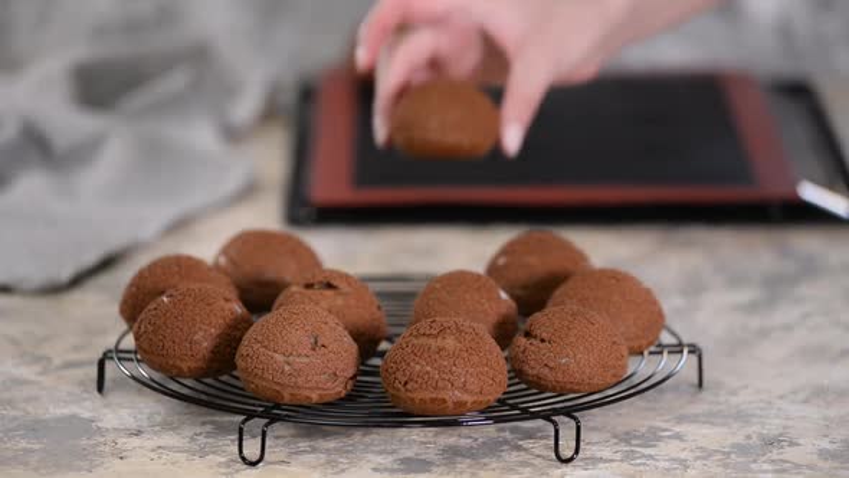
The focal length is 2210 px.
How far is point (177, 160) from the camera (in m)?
1.673
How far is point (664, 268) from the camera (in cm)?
151.0
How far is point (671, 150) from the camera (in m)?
1.647
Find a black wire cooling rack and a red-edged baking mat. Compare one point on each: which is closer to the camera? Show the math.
Black wire cooling rack: pixel (377, 402), depth ~ 123.8 cm
Red-edged baking mat: pixel (556, 160), depth ~ 163.1 cm
Comparison: 123.8 < 163.1
Answer: black wire cooling rack
